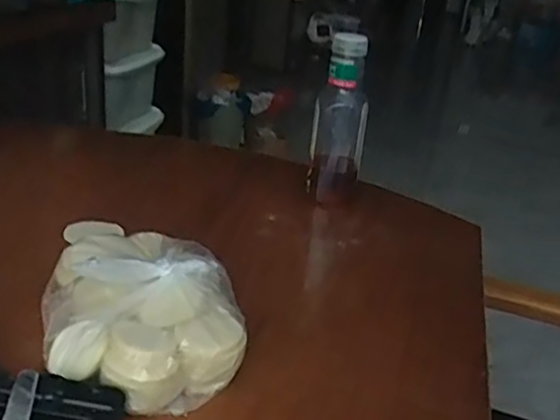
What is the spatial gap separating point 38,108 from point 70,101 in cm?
10.3

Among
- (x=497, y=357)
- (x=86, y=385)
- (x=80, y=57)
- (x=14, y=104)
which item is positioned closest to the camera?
(x=86, y=385)

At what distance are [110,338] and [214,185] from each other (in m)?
0.323

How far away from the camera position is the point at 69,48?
1336mm

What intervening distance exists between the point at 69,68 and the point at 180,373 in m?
1.050

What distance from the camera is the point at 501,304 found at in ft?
3.186

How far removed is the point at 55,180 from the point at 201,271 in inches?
37.05

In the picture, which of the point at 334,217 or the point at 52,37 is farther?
the point at 52,37

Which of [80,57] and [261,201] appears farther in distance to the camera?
[80,57]

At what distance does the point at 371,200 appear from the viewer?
82.4cm

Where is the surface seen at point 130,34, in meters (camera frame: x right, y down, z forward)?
(-0.370, -0.438, 1.621)

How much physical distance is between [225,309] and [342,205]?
0.352 m

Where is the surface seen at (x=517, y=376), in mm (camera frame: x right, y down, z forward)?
(737, 517, 1951)

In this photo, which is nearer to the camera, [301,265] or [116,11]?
[301,265]

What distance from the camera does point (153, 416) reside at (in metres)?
0.445

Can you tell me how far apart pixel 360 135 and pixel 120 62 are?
1004mm

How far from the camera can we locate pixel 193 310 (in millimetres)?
474

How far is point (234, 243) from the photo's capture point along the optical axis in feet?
2.336

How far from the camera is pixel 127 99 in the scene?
5.690 ft

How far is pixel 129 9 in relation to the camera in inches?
61.63

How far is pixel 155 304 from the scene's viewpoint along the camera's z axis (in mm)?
481

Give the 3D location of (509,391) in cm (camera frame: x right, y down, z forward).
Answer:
(71.2, 56.6, 195.3)

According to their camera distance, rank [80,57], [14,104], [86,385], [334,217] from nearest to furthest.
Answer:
[86,385] < [334,217] < [14,104] < [80,57]
